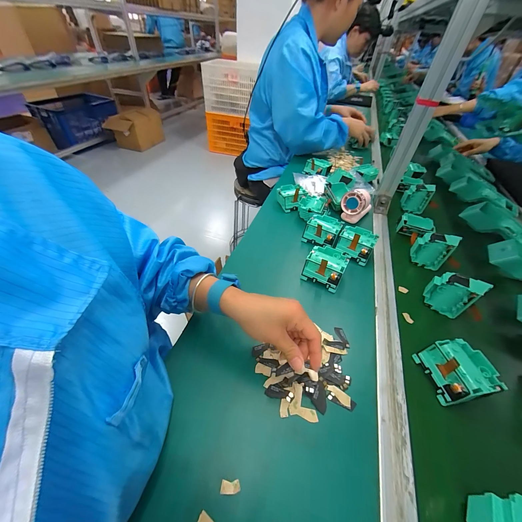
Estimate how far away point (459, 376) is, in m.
0.323
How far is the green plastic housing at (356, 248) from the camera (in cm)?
52.7
